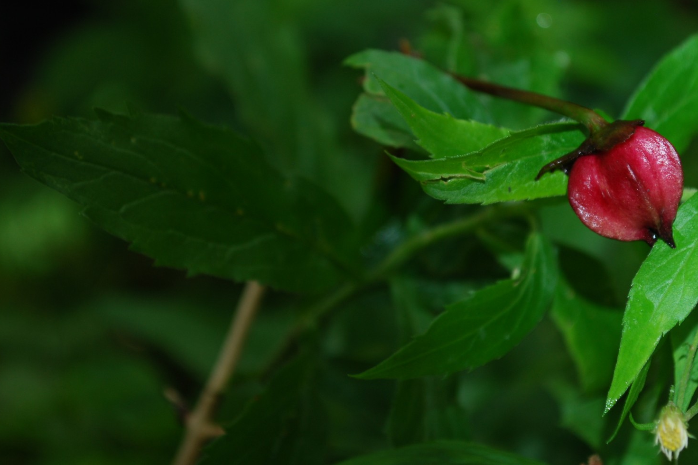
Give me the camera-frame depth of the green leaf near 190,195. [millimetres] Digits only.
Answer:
161
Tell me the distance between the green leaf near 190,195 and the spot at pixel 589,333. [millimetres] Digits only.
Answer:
68
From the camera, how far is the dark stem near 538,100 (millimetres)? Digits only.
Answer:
154
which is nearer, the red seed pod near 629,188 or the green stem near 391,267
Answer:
red seed pod
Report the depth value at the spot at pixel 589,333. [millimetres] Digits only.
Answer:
171
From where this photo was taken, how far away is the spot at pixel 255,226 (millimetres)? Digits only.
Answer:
168
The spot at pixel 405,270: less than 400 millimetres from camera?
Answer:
yes
